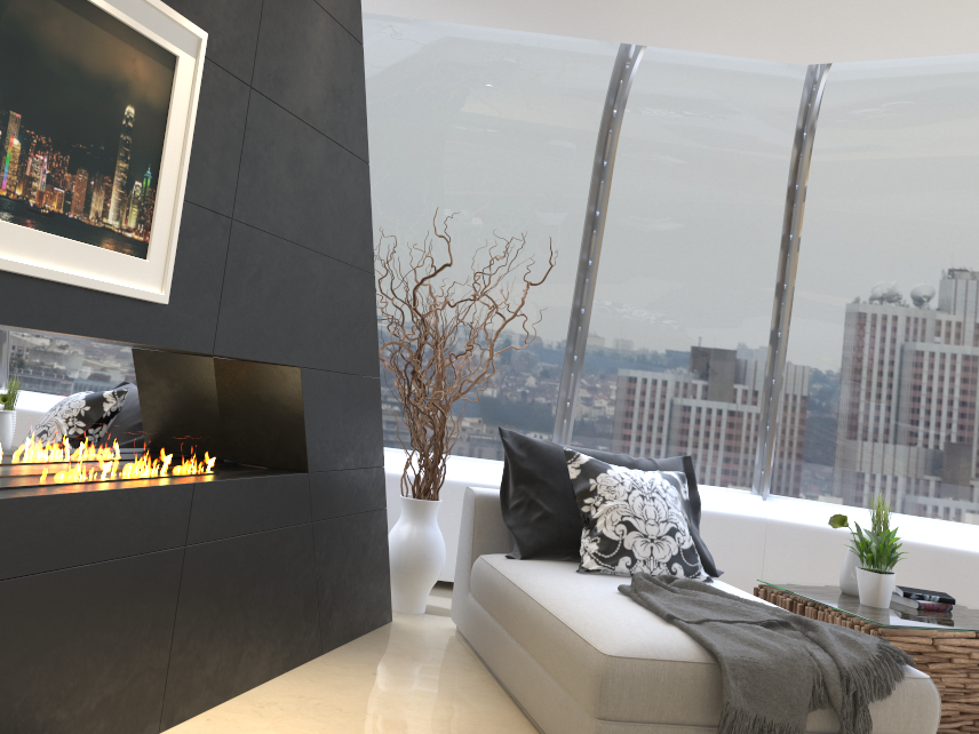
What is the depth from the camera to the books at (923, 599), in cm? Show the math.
Edges: (892, 596), (954, 605)
Actual size parallel to the image plane ≈ 28.9 cm
Size in the image = √((954 - 892)² + (605 - 596)²) = 63 px
Focal length ≈ 1010 px
Distance from the camera = focal length × actual size / size in the image = 1010 × 28.9 / 63 = 463.3 cm
